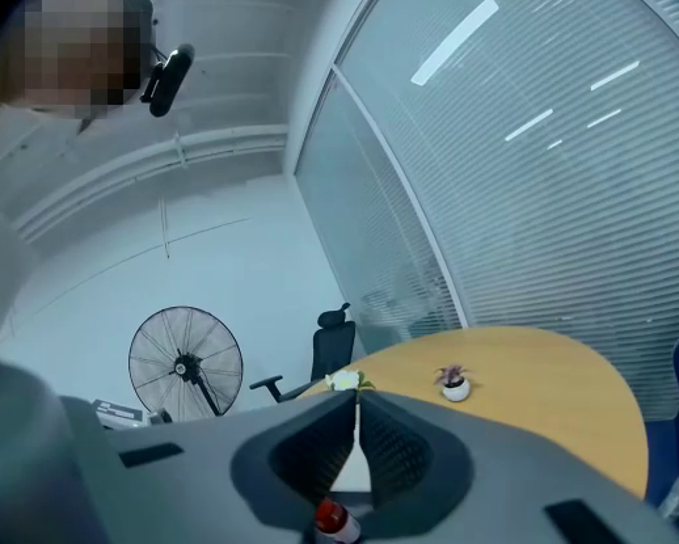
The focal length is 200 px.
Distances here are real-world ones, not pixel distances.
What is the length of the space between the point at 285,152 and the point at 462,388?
7.776 ft

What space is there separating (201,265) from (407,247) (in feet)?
5.618

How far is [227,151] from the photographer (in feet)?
5.375

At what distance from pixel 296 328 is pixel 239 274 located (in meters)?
0.700

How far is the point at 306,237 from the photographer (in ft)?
6.378

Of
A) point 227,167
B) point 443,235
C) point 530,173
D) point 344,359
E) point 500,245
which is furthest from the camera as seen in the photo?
point 227,167

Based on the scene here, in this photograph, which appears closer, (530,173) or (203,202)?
(530,173)

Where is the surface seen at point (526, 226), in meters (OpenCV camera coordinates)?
(0.568, -0.159, 0.454)

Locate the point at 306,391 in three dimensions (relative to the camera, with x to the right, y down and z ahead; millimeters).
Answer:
(-152, 503, 754)

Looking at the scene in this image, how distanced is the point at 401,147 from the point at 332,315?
1.155m

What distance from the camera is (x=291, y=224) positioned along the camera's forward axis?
1954 mm

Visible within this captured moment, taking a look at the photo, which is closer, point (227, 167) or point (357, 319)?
point (357, 319)

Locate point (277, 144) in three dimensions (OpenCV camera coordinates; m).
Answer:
(-0.646, -1.290, 1.835)

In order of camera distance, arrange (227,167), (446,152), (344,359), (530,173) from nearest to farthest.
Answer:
(530,173) < (446,152) < (344,359) < (227,167)

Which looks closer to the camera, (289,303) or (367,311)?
(367,311)

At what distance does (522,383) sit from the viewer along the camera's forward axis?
11.13 inches

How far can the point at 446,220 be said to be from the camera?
2.331ft

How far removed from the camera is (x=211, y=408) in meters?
1.066

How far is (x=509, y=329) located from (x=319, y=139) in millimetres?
1612

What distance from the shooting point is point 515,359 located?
1.209 feet

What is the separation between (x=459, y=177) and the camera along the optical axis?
610 mm

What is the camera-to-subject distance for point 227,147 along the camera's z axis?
161.4cm

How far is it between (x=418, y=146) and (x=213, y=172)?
2.158 m
